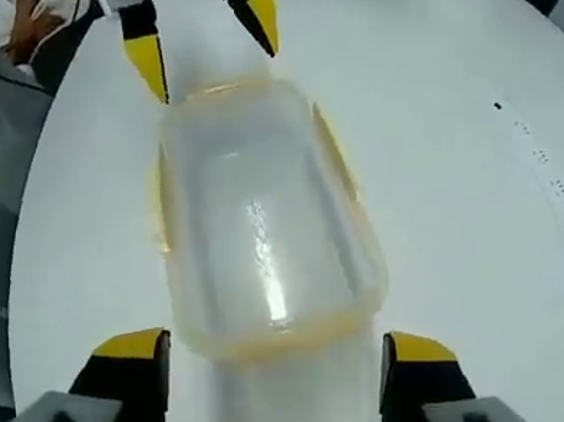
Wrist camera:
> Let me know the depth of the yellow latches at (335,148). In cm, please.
26.6 cm.
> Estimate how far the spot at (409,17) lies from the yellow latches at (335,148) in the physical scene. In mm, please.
324 mm.
